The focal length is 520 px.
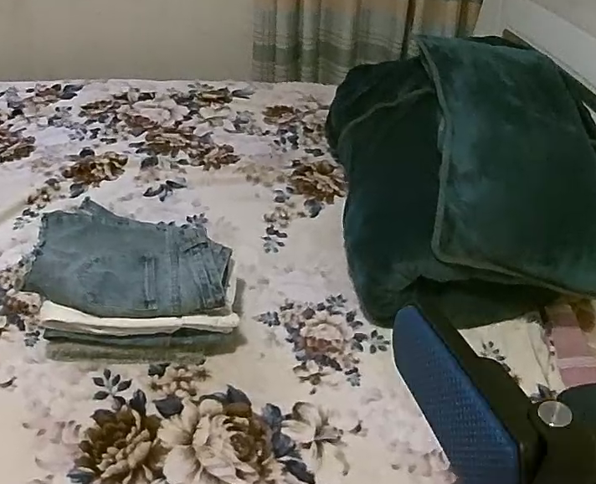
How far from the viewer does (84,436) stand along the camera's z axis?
2.436 ft

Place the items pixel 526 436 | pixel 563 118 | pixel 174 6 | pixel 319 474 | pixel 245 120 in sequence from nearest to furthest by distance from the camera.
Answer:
1. pixel 526 436
2. pixel 319 474
3. pixel 563 118
4. pixel 245 120
5. pixel 174 6

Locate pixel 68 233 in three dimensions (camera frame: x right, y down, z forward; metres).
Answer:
(-0.396, -0.008, 0.839)

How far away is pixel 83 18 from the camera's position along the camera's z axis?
5.782 ft

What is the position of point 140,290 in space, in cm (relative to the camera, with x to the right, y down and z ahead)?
(-25.1, 8.2, 81.0)

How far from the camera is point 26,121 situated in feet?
4.863

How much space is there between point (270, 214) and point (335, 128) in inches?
11.84

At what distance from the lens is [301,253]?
1164 mm

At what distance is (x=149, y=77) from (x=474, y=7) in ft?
4.434

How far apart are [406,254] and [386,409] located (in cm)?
27.7

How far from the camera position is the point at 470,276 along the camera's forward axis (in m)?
0.923

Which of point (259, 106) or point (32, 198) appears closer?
point (32, 198)

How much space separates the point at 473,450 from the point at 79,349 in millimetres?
893

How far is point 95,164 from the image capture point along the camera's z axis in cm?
132.0

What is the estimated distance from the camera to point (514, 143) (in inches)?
36.94

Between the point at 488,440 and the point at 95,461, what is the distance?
76.9cm

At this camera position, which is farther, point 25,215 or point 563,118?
point 25,215

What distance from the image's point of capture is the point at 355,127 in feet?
3.936

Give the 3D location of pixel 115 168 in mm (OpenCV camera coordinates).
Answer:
(-485, -192, 1314)

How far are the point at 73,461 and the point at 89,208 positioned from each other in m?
0.463

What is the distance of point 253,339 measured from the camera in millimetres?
968

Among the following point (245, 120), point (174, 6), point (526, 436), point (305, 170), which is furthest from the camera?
point (174, 6)

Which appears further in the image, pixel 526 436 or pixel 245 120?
pixel 245 120
